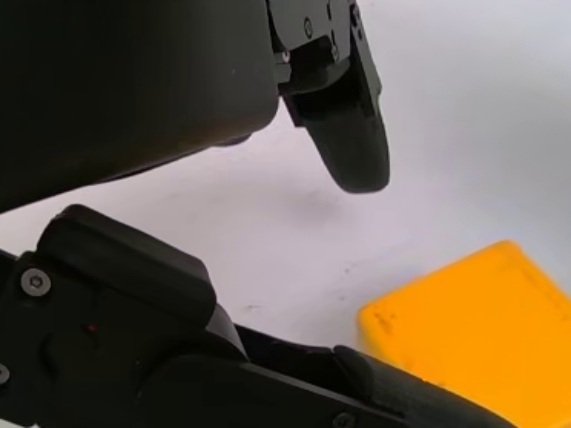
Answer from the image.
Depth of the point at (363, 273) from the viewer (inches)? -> around 9.5 in
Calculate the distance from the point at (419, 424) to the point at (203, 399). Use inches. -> around 1.3 in
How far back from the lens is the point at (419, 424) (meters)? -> around 0.090 m
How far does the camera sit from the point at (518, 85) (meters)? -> around 0.298 m
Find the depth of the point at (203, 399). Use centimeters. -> around 8.1 cm
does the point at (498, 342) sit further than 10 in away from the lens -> no
